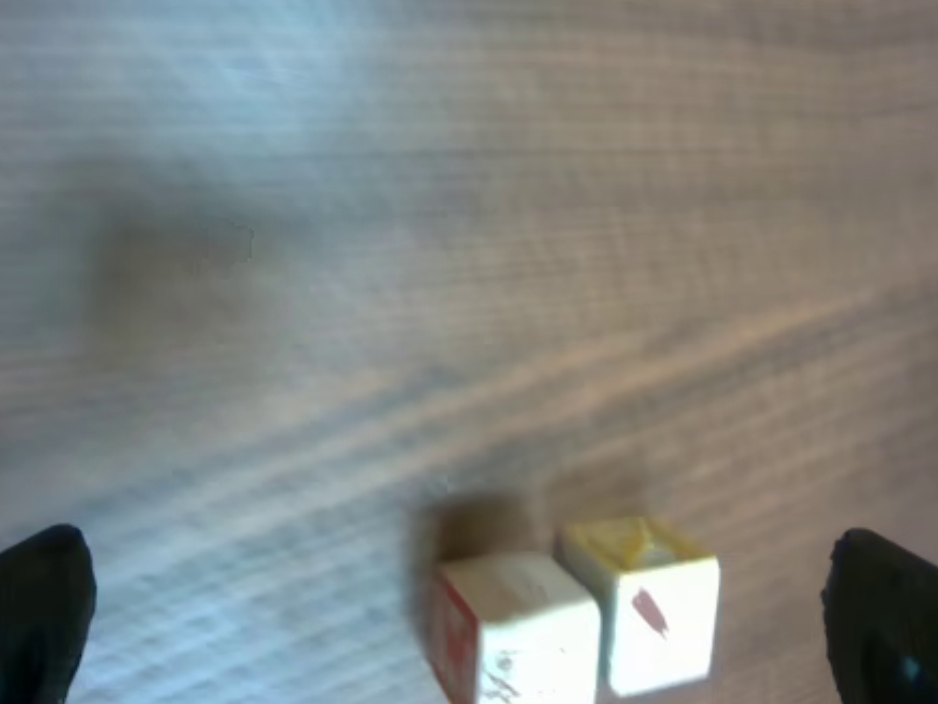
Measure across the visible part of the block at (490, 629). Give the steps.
Real span ≈ 4.2 cm
Endpoints: (431, 629), (599, 629)
Apparent span = 599 − 431 = 168 px
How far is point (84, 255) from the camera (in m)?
0.140
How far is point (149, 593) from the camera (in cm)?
15.3
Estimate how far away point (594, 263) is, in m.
0.183
